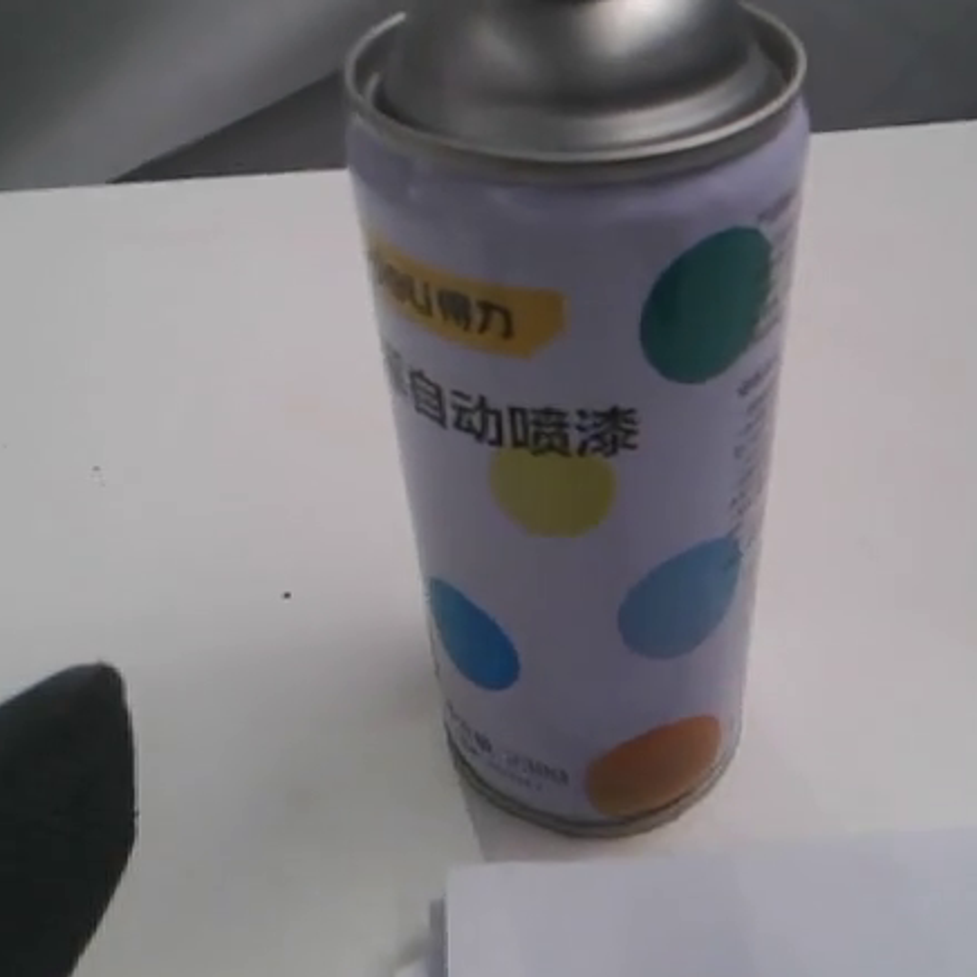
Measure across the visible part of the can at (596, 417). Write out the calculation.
Real size: about 5.4 cm
Opposite edges: (393, 417), (774, 417)
Size in pixels = 774 - 393 = 381 px
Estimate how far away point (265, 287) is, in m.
0.353
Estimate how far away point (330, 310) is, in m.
0.342
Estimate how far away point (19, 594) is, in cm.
25.5
